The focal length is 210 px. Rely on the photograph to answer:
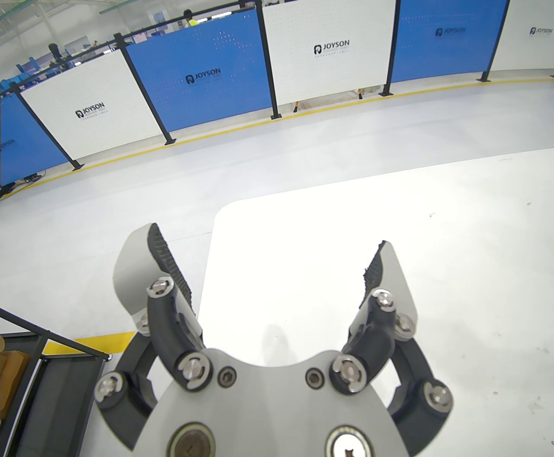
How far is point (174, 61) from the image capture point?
207.9cm

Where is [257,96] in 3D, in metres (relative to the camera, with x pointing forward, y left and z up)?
(2.438, 0.143, 1.640)

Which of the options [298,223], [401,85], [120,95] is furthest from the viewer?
[401,85]

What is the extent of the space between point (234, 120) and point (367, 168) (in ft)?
6.037

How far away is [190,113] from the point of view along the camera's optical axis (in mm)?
2458

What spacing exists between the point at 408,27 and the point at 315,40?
1070 mm

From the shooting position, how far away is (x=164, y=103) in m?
2.340

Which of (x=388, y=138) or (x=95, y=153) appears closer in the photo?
(x=388, y=138)

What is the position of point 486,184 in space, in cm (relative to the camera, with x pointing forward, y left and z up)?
(36.4, -41.2, 9.4)

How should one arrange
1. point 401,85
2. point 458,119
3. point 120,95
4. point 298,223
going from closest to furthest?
1. point 298,223
2. point 458,119
3. point 120,95
4. point 401,85

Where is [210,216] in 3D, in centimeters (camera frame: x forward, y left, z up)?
(154.3, 43.6, 12.6)

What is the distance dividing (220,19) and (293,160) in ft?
5.258

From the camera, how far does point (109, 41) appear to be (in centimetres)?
191.8

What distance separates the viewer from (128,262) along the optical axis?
9.2 cm

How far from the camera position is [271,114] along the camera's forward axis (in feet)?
8.651

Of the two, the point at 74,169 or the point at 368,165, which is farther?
the point at 74,169

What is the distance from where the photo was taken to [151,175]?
7.010 ft

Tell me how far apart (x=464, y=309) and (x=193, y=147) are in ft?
8.846

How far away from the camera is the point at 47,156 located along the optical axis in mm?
2520

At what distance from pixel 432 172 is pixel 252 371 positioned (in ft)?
1.691

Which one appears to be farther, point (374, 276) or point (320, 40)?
point (320, 40)

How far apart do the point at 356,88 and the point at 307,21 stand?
0.931 metres

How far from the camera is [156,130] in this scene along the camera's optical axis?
2520 mm
